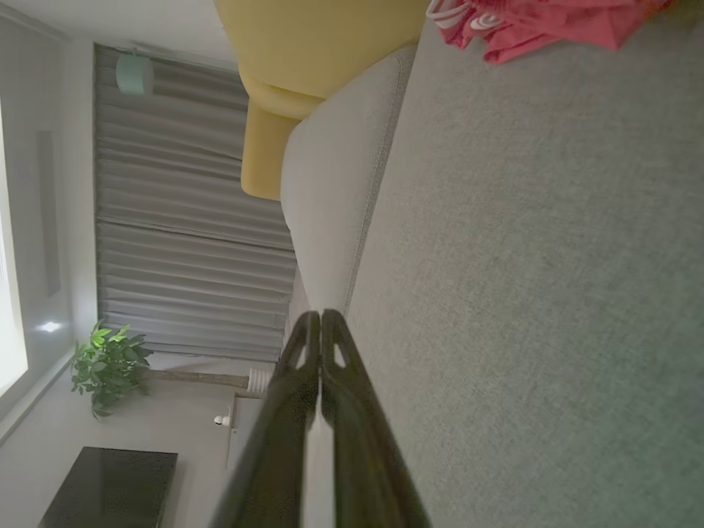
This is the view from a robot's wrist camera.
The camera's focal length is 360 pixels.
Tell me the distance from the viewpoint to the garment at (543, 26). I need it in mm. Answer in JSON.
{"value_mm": 159}
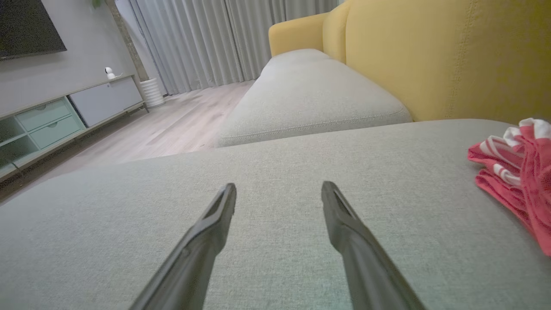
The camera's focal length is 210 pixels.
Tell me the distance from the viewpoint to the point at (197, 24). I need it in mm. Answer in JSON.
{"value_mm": 3153}
